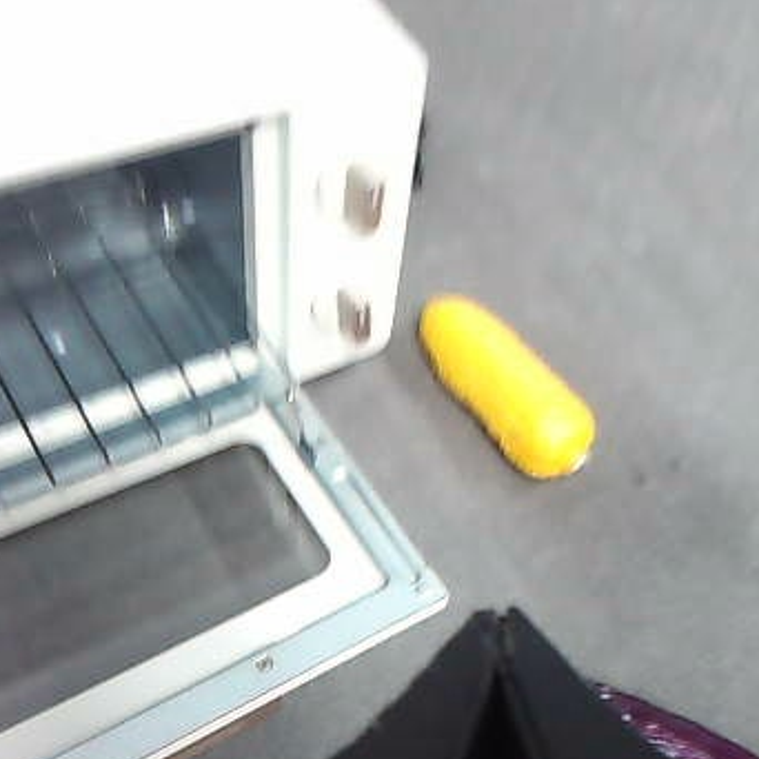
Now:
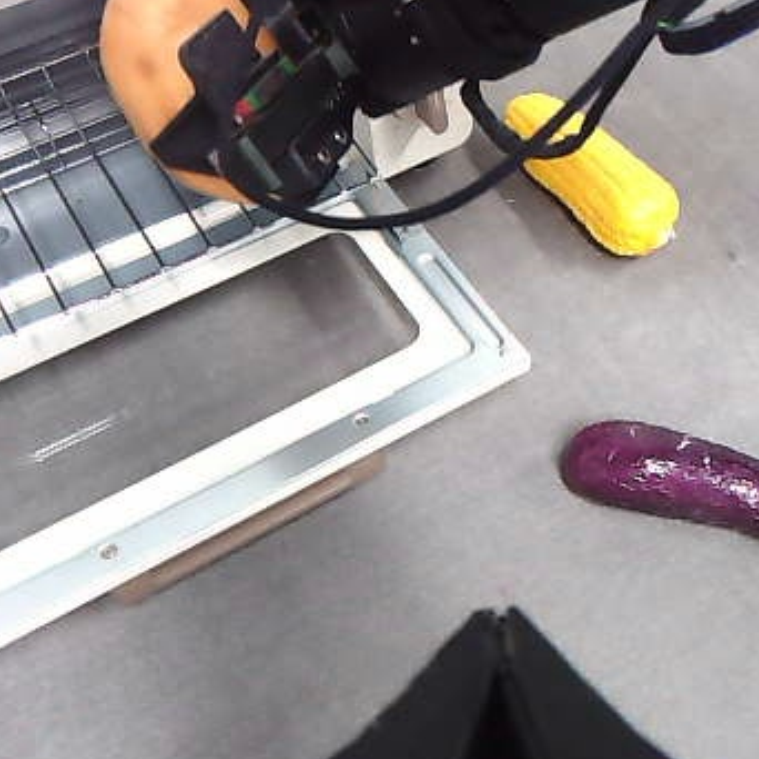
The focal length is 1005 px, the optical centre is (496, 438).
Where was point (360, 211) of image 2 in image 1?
[272, 420]
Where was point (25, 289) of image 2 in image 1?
out of view
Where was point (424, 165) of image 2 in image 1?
[342, 371]
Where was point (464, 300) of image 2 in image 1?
[379, 525]
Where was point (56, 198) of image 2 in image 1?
out of view
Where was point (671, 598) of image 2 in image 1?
out of view
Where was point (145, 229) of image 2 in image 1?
[27, 423]
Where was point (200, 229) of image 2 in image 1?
[91, 429]
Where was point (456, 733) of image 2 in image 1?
on the gripper
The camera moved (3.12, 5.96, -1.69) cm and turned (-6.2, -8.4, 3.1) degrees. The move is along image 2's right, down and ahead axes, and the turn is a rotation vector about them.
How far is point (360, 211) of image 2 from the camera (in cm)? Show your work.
In image 1: (272, 420)
Lens distortion: small
Corrected for the turn = (272, 420) rotated by (6.2, 8.4, -3.1) degrees = (418, 320)
Disparity in y = 320 - 211 = 109 px
Pixels from centre = 320 - 438 = -118 px
Depth = (focal length × move down - pixels from centre × move ahead) / disparity = (1005 × 5.96 - (-118) × (-1.69)) / 109 = (5989.8 - 199.42) / 109 = 5790.38 / 109 = 53.1 cm
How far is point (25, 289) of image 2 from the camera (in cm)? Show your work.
In image 1: out of view, so can't triangulate
Depth ≈ 49.4 cm
